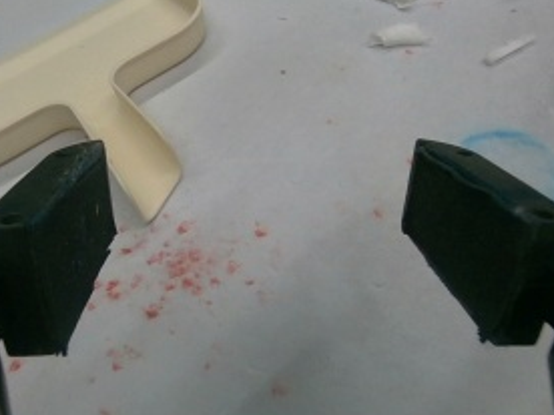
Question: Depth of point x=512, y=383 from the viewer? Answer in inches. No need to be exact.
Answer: 5 inches.

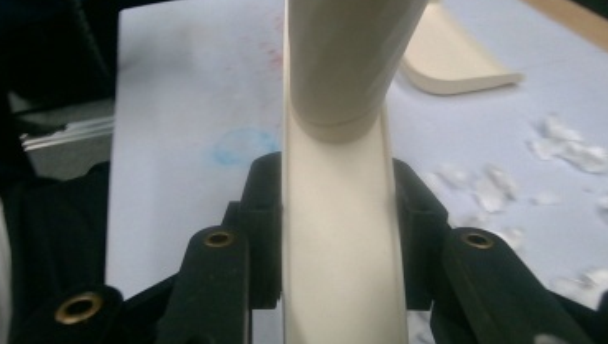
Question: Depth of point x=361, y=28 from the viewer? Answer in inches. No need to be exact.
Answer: 3 inches.

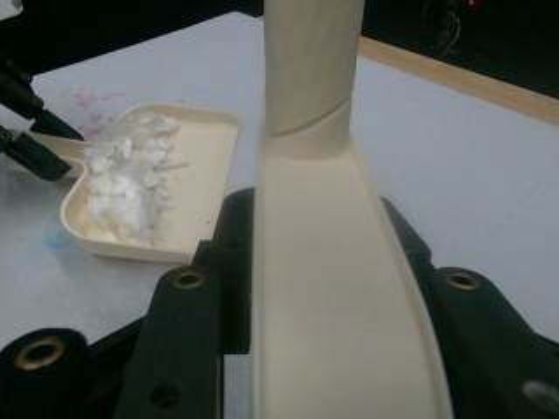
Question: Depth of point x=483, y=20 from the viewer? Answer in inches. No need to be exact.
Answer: 67 inches.

